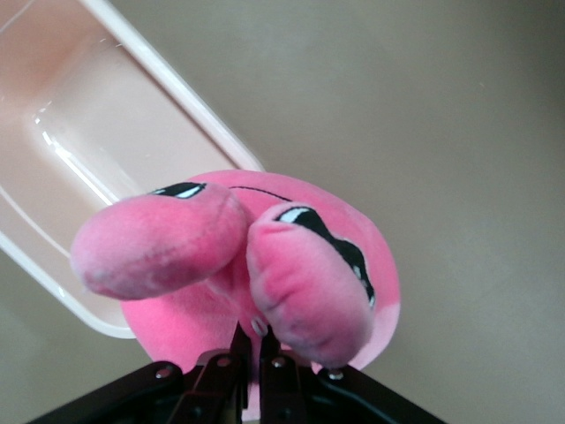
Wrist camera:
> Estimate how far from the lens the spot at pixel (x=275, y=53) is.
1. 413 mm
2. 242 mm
1
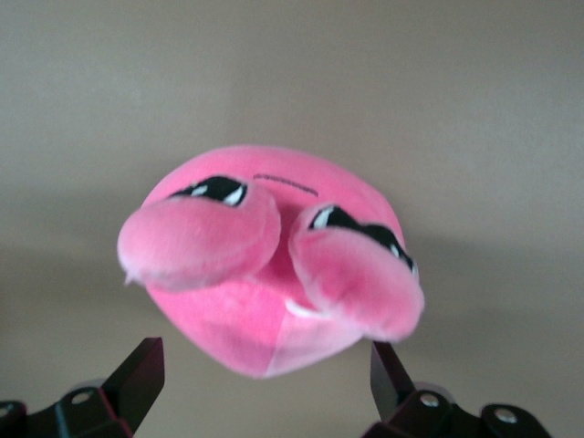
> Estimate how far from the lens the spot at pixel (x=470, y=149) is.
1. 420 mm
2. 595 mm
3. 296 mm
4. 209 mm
3
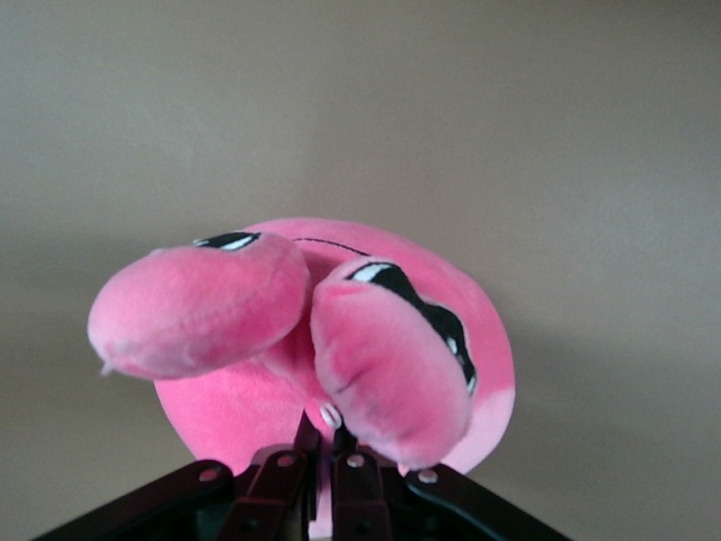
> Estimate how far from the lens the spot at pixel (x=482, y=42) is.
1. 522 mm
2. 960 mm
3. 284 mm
3
